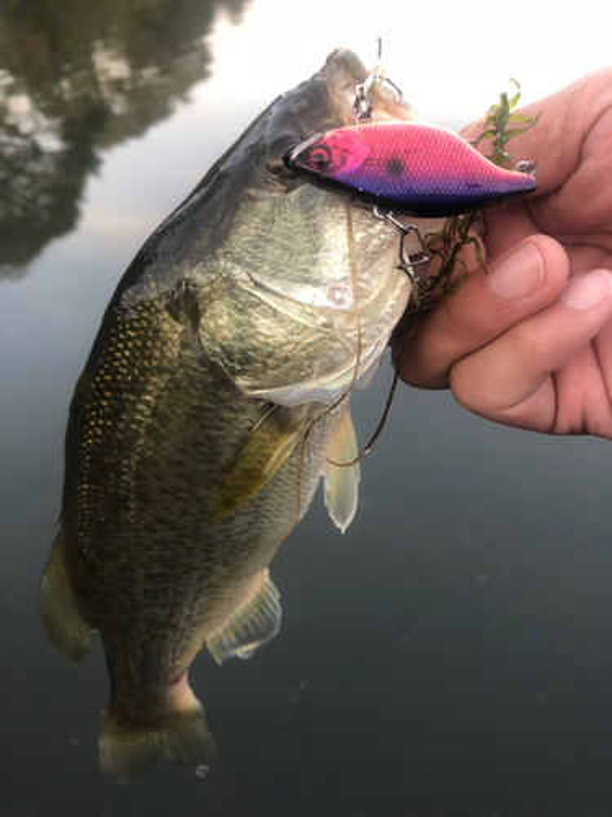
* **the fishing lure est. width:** 2 cm
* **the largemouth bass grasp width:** 9 cm
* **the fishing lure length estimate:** 5 cm
